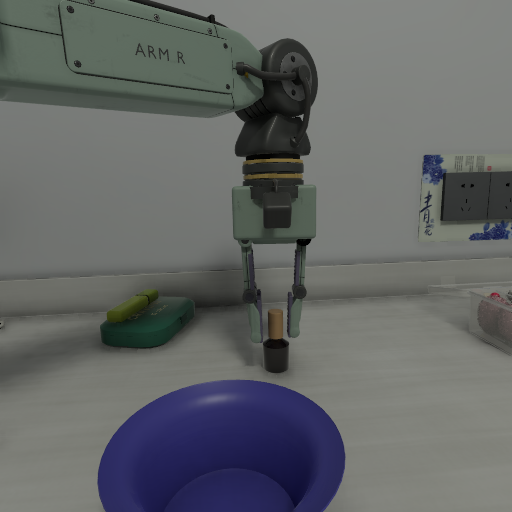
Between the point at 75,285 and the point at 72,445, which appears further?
the point at 75,285

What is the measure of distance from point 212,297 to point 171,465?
0.403 m

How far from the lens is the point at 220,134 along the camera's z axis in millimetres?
600

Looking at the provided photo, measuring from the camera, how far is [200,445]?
254mm

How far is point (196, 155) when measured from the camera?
602 mm

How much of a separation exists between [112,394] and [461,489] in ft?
1.020

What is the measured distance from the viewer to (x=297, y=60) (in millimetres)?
330

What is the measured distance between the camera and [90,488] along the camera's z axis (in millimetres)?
249

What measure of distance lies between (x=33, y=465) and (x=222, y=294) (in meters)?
0.391

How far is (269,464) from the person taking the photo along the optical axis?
0.250 meters

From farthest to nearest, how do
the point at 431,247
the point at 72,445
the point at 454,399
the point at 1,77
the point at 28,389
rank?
the point at 431,247, the point at 28,389, the point at 454,399, the point at 72,445, the point at 1,77

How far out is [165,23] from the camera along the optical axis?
0.259m

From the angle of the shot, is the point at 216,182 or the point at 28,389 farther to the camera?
the point at 216,182

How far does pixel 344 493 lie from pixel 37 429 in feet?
0.857

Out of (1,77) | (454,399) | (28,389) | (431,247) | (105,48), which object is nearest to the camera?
(1,77)

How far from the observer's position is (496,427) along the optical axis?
0.301 meters

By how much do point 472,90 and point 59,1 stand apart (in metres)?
0.660

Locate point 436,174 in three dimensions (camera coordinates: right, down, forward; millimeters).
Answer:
(325, -147, 646)

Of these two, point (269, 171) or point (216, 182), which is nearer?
point (269, 171)

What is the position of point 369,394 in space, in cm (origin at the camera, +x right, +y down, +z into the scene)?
(11.2, 13.7, 35.4)

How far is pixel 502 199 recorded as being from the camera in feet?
2.157

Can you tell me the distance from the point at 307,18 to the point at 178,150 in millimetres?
299

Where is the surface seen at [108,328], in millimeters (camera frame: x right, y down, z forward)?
(-196, 96, 476)
